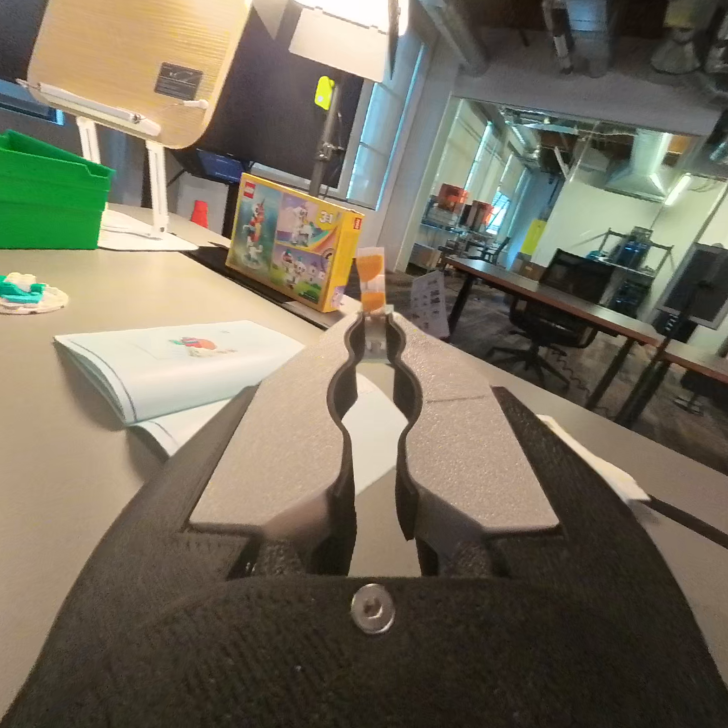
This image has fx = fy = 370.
In the comparison between the spot at pixel column 701, row 160 and the spot at pixel column 195, row 181, the closer to the camera is the spot at pixel column 195, row 181.
The camera depth at the spot at pixel column 426, row 591 is 0.2 ft.
In the comparison between the spot at pixel column 8, row 669 and the spot at pixel column 711, row 39, the closer to the camera is the spot at pixel column 8, row 669.
As far as I can tell, the spot at pixel column 540, row 88 is 13.6 ft from the camera.
Between the spot at pixel column 8, row 669 and the spot at pixel column 701, row 160, the distance is 20.8 ft.
The camera sees the spot at pixel column 334, row 174 at a depth of 7.4 ft.
The 3D distance between the spot at pixel column 334, row 174 and the spot at pixel column 711, row 39 comes to 12.0 ft.
The direct distance between the spot at pixel column 540, row 88 and the spot at pixel column 195, row 181 works out to 13.4 ft.
